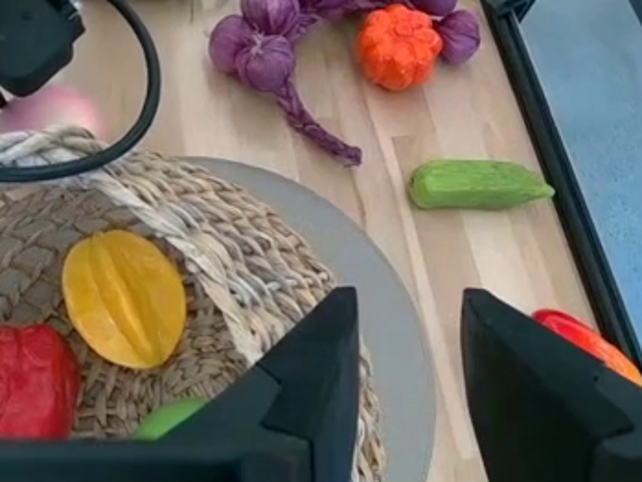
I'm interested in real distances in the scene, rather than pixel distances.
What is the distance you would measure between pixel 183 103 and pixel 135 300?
212 mm

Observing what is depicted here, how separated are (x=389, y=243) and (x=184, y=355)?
0.643 ft

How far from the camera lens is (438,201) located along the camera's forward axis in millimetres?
521

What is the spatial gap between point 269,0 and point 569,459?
0.500m

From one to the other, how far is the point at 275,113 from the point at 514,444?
48.9 cm

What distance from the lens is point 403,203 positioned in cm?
53.3

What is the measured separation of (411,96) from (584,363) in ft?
1.731

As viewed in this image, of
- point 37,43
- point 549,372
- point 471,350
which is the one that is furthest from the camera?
point 37,43

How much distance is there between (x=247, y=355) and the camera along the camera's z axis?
0.754ft

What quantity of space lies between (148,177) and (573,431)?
23.2 cm

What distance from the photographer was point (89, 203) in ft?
1.381

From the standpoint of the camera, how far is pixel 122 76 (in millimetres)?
526

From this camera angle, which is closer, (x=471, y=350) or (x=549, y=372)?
(x=549, y=372)

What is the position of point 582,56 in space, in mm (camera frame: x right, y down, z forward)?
(819, -579, 1808)

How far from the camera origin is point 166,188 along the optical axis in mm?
266

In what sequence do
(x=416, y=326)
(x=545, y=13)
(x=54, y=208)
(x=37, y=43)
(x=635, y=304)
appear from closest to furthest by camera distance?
1. (x=37, y=43)
2. (x=54, y=208)
3. (x=416, y=326)
4. (x=635, y=304)
5. (x=545, y=13)

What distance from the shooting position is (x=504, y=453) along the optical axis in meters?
0.083

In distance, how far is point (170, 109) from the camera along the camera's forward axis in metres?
0.524

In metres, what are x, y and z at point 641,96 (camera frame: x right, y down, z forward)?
(0.995, -0.449, 1.788)

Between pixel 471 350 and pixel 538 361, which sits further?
pixel 471 350

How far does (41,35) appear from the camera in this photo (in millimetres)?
324

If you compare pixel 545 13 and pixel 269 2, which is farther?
pixel 545 13

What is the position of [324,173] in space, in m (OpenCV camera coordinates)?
(0.004, -0.060, 0.528)
